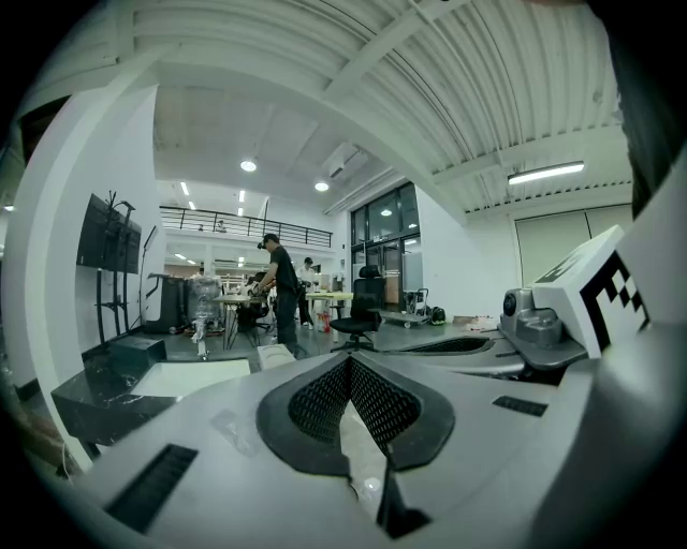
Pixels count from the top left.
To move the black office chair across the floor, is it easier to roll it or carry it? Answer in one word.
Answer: Roll
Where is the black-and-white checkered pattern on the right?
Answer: On a white block
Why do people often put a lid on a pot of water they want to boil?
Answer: The lid traps heat, so the water boils sooner.
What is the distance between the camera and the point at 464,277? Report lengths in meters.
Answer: 3.3 metres.
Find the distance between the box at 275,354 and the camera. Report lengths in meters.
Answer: 0.6 metres.
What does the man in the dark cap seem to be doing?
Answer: Working at a table
